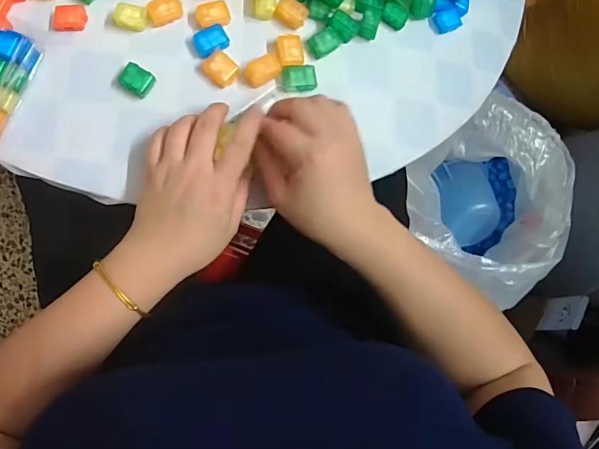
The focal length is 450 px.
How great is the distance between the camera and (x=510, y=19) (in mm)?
453

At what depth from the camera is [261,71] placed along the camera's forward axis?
1.174ft

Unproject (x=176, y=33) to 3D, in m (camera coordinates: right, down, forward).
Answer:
(-0.100, -0.164, 0.352)

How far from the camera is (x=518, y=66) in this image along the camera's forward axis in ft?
3.38

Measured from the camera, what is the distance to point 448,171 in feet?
2.77

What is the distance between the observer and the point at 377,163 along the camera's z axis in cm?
39.8

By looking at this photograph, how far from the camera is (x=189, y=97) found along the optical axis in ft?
1.18

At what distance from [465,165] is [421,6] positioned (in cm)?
52.9

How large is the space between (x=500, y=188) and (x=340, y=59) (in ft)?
2.31

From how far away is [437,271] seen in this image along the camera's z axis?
0.33 m

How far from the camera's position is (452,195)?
813 mm

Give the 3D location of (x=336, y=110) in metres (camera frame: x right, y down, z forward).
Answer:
(0.030, -0.083, 0.330)

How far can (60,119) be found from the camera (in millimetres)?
326

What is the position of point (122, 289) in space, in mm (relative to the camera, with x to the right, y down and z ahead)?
(-121, 47, 295)
